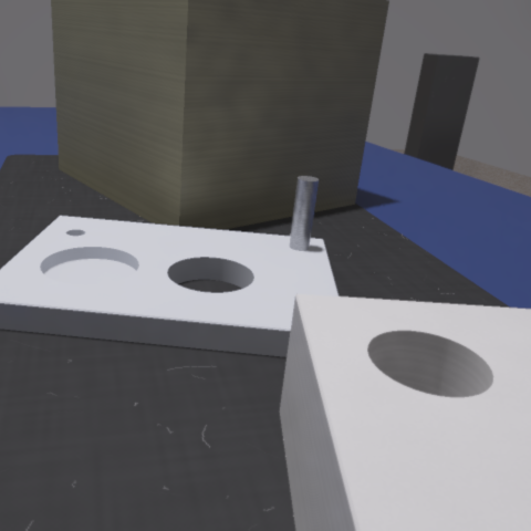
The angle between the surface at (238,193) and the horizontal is 90°.
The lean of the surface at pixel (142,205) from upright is 0°.
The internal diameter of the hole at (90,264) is 43 millimetres.
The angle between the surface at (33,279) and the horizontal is 0°.
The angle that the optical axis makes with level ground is 23°.
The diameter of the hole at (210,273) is 39 millimetres.
